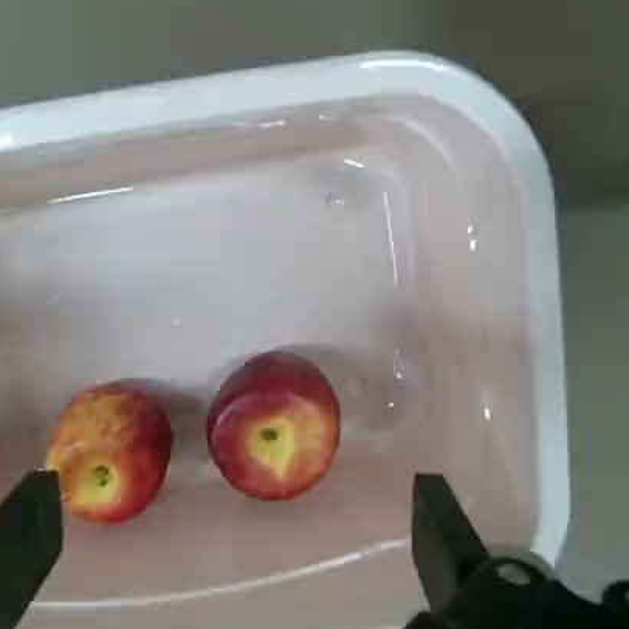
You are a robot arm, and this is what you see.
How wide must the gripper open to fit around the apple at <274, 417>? 2.7 inches
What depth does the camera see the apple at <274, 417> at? 12.0 inches
